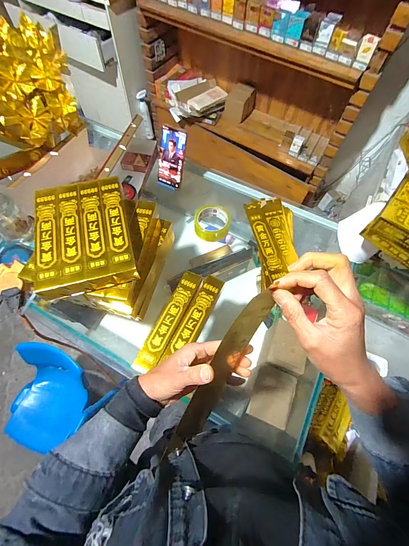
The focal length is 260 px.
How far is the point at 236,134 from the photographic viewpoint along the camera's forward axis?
5.090 feet

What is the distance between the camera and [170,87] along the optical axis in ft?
4.807

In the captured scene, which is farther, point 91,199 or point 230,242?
point 230,242

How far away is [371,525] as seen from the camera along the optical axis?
24.7cm

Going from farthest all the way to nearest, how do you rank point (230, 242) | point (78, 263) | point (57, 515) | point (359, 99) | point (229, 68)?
point (229, 68)
point (359, 99)
point (230, 242)
point (78, 263)
point (57, 515)

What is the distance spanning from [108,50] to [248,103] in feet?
2.537

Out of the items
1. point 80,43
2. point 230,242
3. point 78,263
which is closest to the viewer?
point 78,263

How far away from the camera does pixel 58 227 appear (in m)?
0.485

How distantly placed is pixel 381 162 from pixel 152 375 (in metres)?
1.715

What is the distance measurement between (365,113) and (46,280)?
167.3 cm

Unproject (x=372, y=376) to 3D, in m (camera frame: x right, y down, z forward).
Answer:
(0.170, 0.105, 0.263)

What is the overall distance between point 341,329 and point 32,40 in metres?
0.873

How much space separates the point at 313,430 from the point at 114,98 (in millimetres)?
1947

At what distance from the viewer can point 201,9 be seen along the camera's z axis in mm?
1132

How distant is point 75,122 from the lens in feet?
1.940

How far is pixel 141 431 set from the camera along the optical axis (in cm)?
34.4

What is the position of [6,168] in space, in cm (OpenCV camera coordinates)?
(-51.1, -26.9, 67.1)

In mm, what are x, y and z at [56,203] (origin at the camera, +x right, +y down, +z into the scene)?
(-288, -134, 507)

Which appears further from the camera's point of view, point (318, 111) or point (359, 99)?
point (318, 111)

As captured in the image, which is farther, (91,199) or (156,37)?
(156,37)

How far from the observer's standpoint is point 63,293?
45.5 centimetres

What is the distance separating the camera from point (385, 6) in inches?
39.60

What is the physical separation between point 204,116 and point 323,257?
1.544 m
